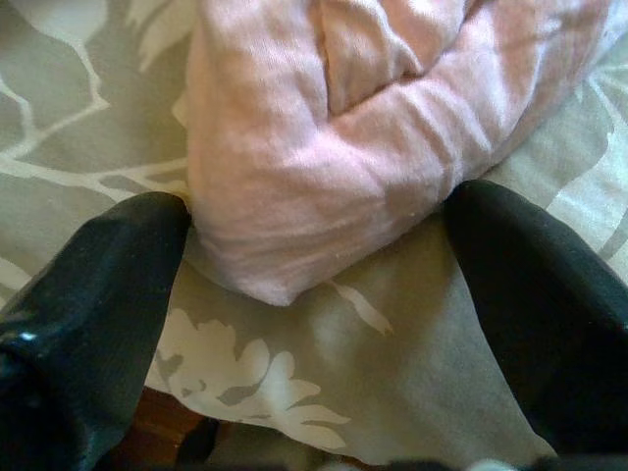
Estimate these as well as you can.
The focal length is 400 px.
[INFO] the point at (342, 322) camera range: 0.11 m
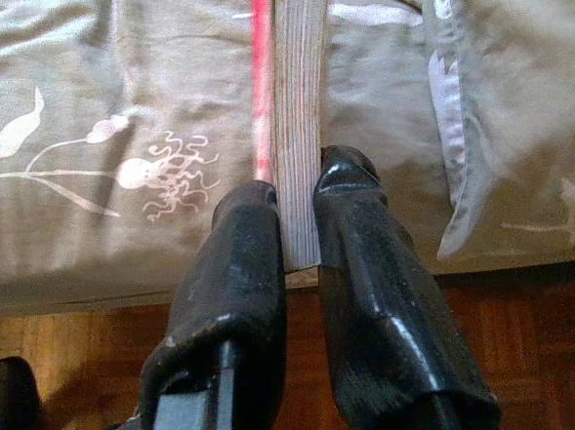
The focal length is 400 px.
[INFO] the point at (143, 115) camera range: 0.28 m
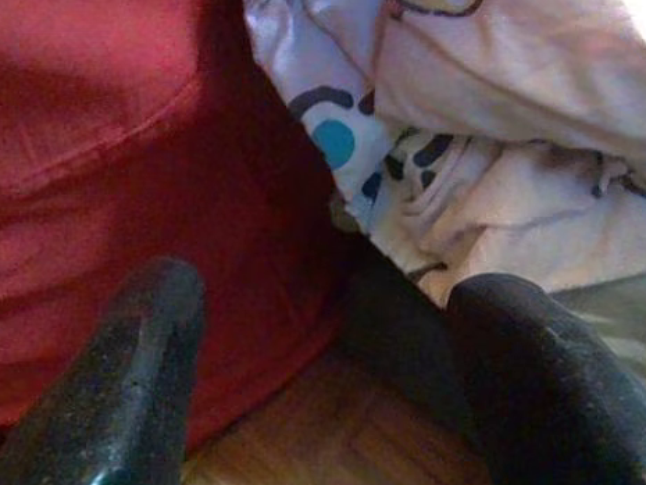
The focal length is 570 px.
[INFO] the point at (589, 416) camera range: 0.07 m
